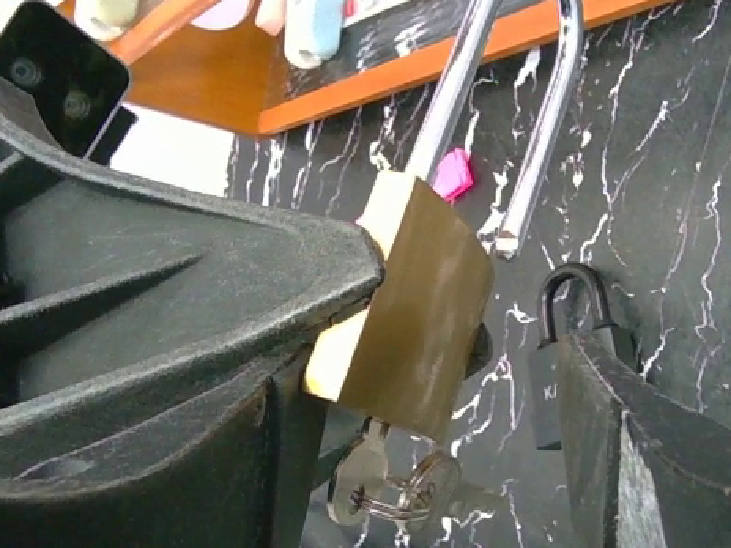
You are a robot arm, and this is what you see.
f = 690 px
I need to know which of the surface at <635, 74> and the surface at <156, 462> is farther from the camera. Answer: the surface at <635, 74>
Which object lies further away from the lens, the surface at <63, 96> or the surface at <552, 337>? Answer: the surface at <552, 337>
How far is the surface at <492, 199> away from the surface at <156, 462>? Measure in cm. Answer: 34.3 centimeters
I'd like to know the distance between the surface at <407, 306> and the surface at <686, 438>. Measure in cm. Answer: 6.4 centimeters
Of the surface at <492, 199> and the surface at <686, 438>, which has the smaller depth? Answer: the surface at <686, 438>
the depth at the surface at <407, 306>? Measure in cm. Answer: 13.4 centimeters
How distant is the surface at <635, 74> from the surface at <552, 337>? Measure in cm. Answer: 14.1 centimeters
